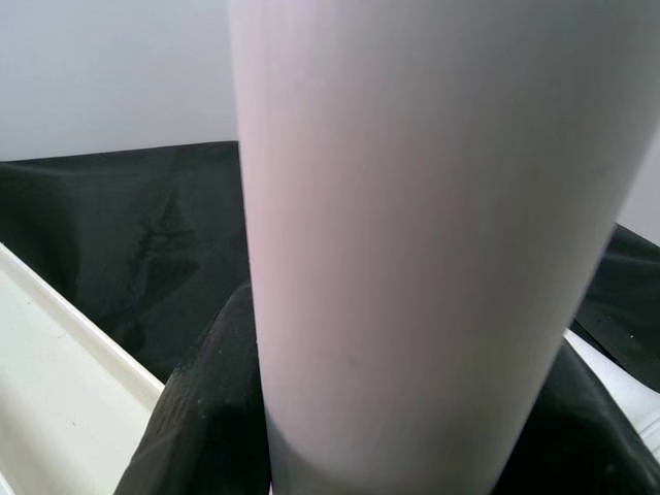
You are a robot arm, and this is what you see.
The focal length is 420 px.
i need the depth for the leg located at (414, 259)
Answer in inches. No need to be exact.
2 in
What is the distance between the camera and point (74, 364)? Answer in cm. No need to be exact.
25 cm
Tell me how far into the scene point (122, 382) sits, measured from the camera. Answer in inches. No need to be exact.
9 in
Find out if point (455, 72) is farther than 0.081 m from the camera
No
